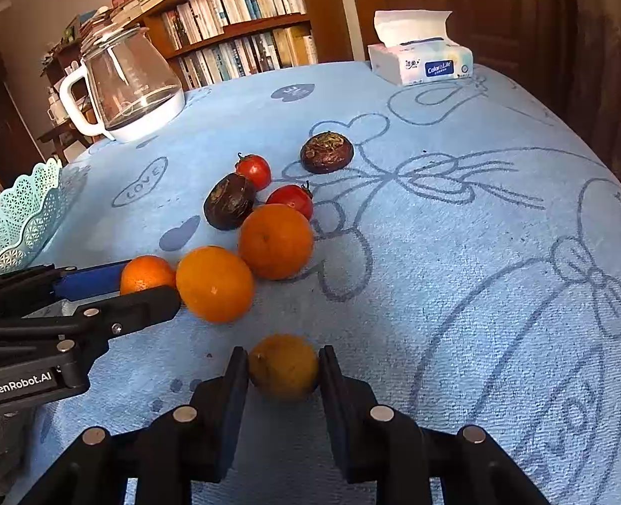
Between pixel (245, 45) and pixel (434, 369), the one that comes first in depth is pixel (434, 369).
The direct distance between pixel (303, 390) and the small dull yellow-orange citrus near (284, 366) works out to 0.5 in.
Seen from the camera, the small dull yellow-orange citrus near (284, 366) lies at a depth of 4.1 in.
